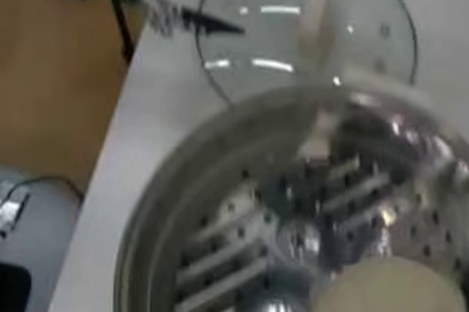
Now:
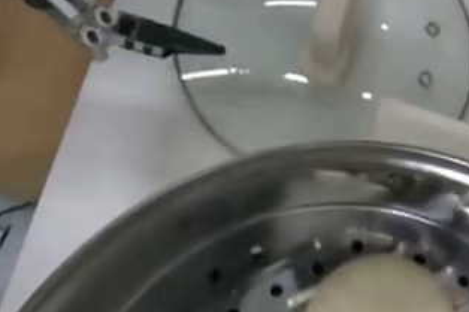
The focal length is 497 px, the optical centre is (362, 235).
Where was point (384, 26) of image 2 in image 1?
[350, 28]
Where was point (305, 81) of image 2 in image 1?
[290, 69]
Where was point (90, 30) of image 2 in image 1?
[166, 16]
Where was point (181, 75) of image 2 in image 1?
[202, 59]
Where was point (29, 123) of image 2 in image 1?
[32, 111]
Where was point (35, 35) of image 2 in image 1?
[36, 32]
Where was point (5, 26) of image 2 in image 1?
[8, 24]
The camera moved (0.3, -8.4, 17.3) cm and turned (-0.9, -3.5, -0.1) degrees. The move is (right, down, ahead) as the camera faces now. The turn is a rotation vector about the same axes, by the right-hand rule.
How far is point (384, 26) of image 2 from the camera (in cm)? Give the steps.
Match in image 1: (350, 28)
Lens distortion: small
Corrected for the turn = (350, 28) rotated by (0.9, 3.5, 0.1) degrees = (381, 19)
Parallax in y = 19 - 26 = -7 px, too small to triangulate
Depth by eye ≈ 47.9 cm
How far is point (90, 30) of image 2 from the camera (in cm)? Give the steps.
Match in image 1: (166, 16)
Lens distortion: small
Corrected for the turn = (166, 16) rotated by (0.9, 3.5, 0.1) degrees = (199, 11)
Parallax in x = 199 - 90 = 109 px
Pixels from centre = 199 - 362 = -163 px
Depth = (focal length · move right - pixels from centre · move ahead) / parallax = (497 · 0.3 - (-163) · 17.3) / 109 = (149.1 - (-2819.9)) / 109 = 2969 / 109 = 27.2 cm
